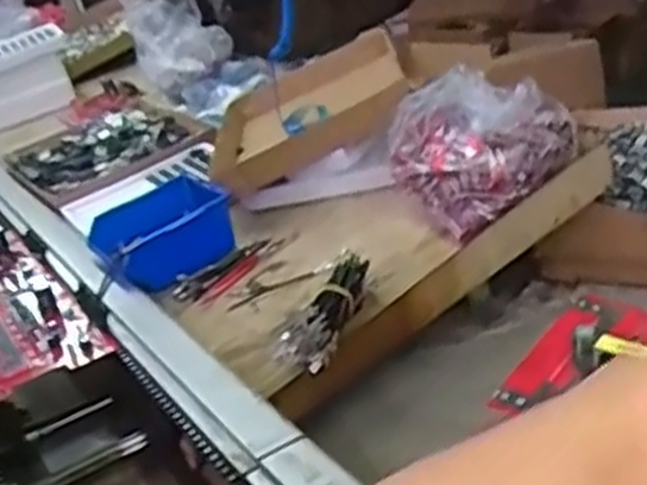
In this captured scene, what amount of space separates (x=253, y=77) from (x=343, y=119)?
1.403ft

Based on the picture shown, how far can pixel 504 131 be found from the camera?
0.794 metres

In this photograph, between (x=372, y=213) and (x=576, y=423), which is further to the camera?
(x=372, y=213)

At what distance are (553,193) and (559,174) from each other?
19 millimetres

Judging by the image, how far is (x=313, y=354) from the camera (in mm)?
700

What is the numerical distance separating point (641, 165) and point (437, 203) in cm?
26.4

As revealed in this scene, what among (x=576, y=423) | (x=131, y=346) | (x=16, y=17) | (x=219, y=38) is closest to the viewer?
(x=576, y=423)

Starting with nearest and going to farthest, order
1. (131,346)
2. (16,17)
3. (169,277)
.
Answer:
(131,346) < (169,277) < (16,17)

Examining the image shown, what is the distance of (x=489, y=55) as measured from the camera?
196.7cm

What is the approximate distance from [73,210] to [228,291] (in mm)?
392

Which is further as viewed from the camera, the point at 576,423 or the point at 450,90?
the point at 450,90

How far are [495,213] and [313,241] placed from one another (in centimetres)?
19.4

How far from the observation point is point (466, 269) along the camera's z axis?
751 millimetres

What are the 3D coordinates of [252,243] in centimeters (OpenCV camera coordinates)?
(-7.1, 0.1, 89.6)

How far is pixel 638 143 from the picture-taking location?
0.999 m

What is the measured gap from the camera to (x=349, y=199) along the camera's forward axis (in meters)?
0.941

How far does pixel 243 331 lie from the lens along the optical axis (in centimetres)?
78.3

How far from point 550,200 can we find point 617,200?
98mm

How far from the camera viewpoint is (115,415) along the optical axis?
83.1cm

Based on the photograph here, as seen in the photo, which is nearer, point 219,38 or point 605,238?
point 605,238

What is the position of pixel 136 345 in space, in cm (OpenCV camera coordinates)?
(-16.0, 8.8, 76.3)

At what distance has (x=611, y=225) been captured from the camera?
82.7 centimetres

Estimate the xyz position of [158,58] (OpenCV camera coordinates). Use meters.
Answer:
(-0.271, -0.303, 1.472)
